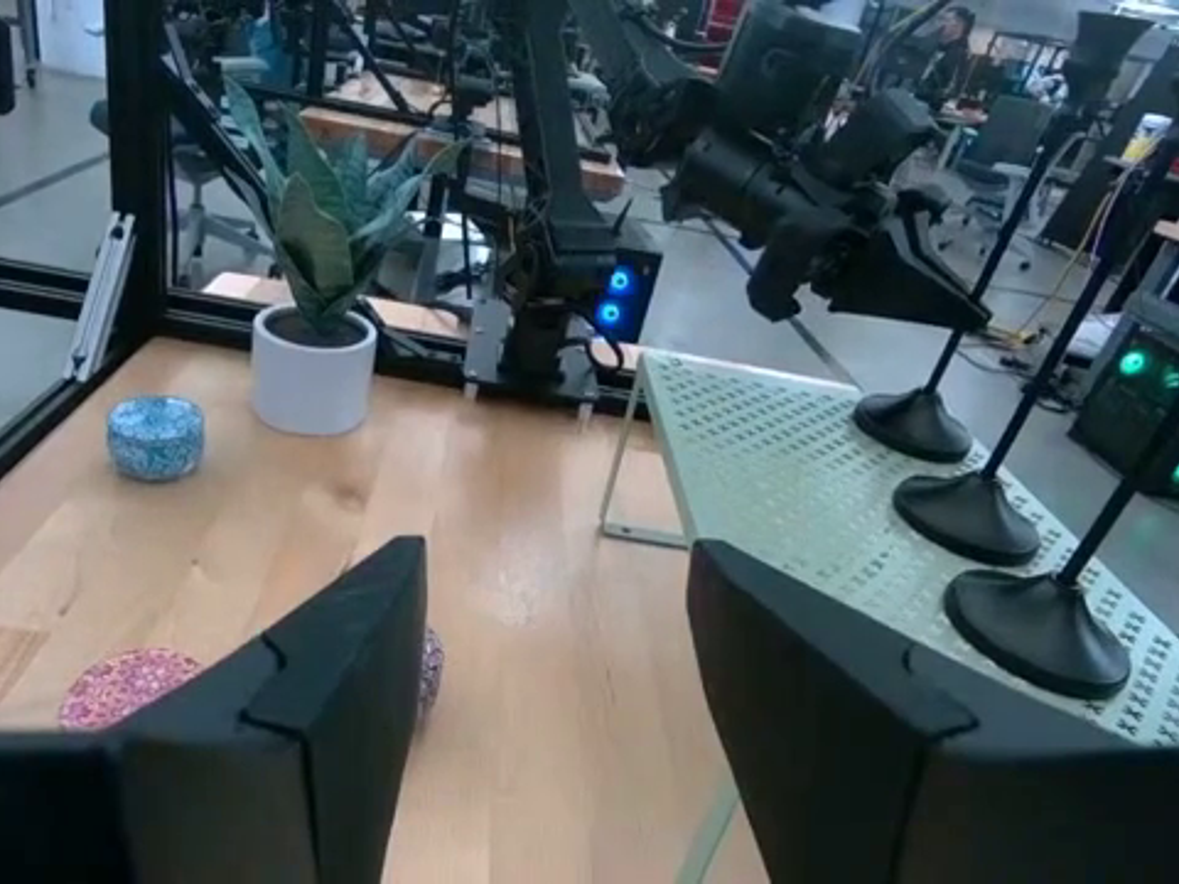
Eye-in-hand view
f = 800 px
Measured in 3D, the distance from the round blue patterned candle near (155, 421) to the white pot near (313, 379) is 0.118 meters.
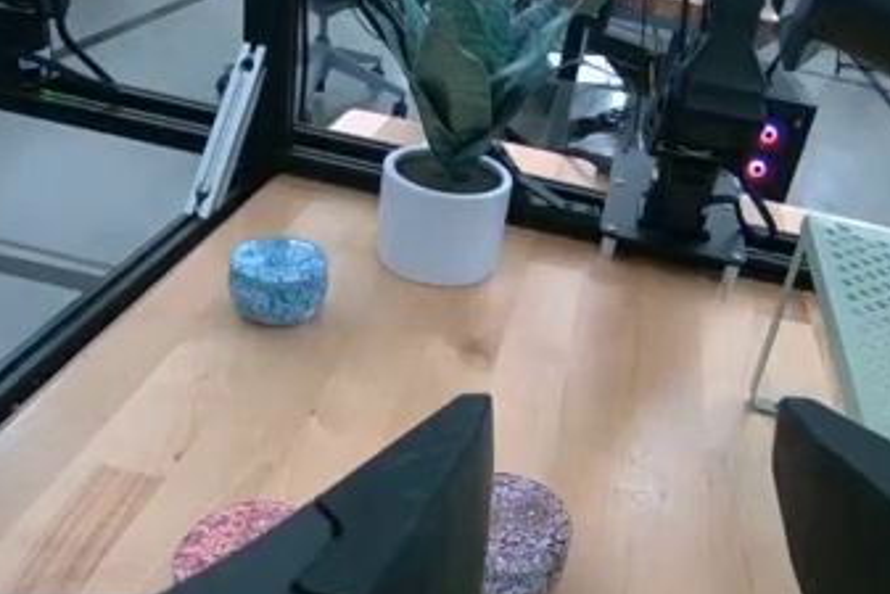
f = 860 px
Measured in 3D, the distance from the white pot near (442, 228) to the round blue patterned candle near (278, 270) is 0.121 meters.
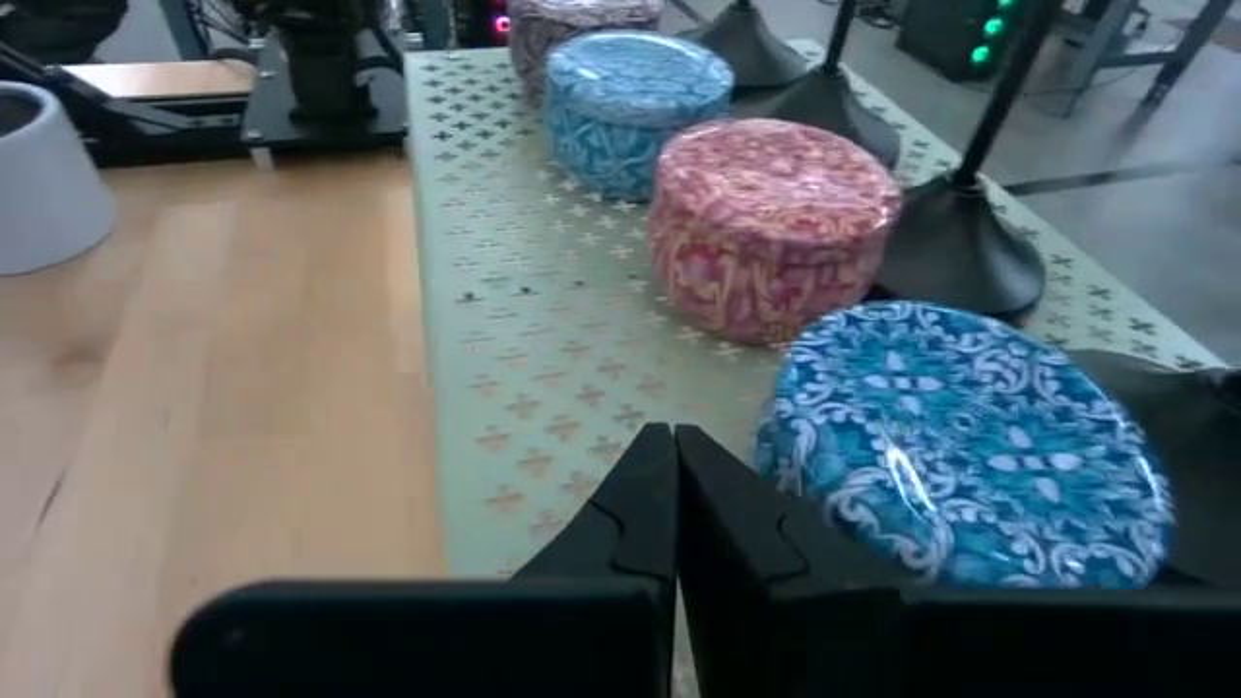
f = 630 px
Measured in 3D, the distance from the white pot near (59, 204) to the blue tin near (640, 84) is 0.364 meters.
